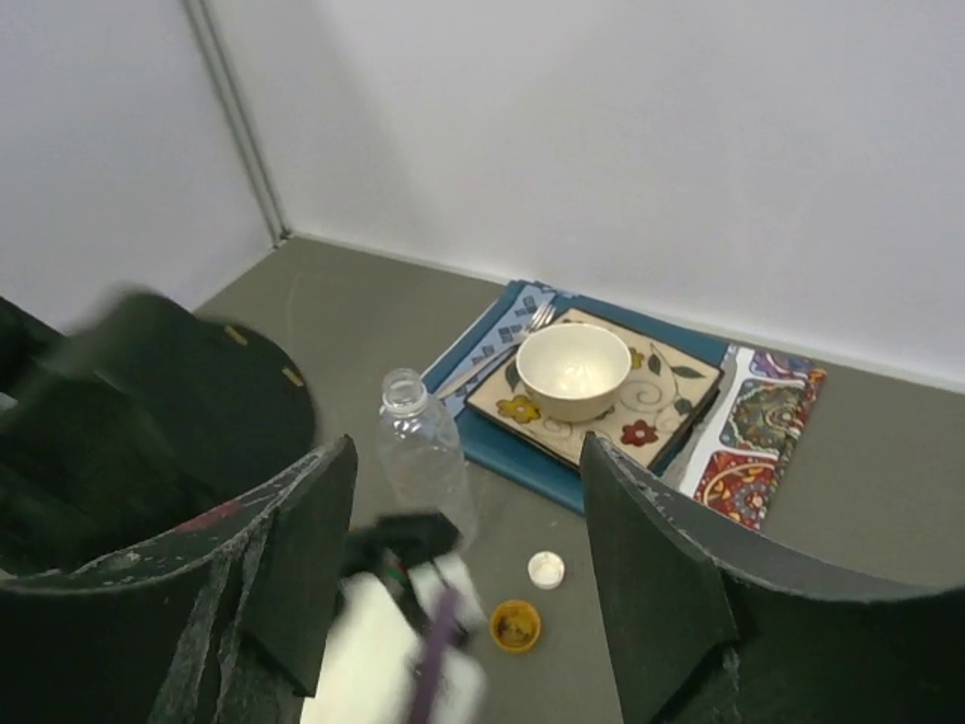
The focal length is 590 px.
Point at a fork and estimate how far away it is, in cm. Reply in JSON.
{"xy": [545, 312], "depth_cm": 77.5}
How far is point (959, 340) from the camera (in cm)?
63.0
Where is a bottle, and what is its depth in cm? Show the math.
Pixel: (416, 441)
Edges: (385, 470), (461, 452)
Span in pixels = sqrt((461 - 385)**2 + (470 - 452)**2) = 78 px
Physical span ~ 6.0 cm
Depth = focal length * physical span / span in pixels = 590 * 6.0 / 78 = 45.4 cm
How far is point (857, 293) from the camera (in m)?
0.652
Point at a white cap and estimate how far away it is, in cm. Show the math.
Pixel: (548, 569)
Edges: (546, 551), (546, 589)
Span in pixels = 589 - 551 = 38 px
Physical span ~ 3.2 cm
Depth = focal length * physical span / span in pixels = 590 * 3.2 / 38 = 49.7 cm
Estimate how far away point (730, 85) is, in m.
0.585
